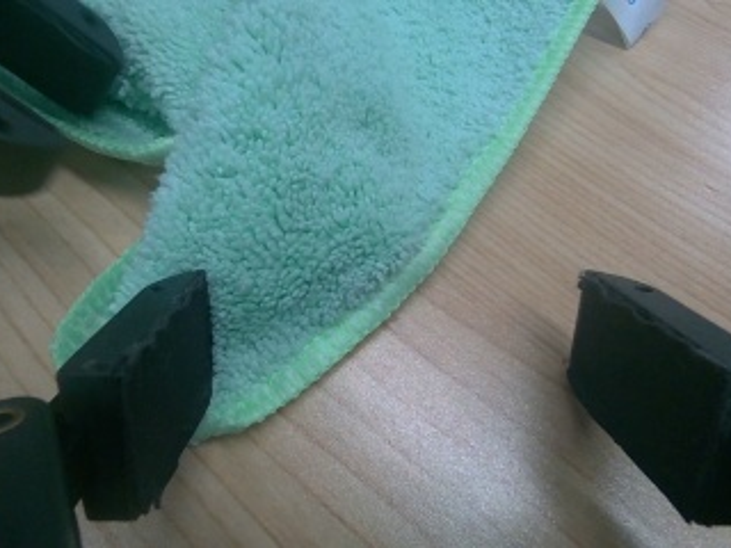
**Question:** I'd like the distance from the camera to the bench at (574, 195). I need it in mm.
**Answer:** 127 mm

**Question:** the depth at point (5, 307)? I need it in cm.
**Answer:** 10.9 cm

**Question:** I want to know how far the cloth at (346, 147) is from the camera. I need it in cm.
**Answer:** 9.8 cm

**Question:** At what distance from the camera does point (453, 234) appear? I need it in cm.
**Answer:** 11.1 cm

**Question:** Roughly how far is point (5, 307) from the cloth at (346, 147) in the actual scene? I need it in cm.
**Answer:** 8.5 cm

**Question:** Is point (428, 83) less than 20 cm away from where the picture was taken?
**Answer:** yes

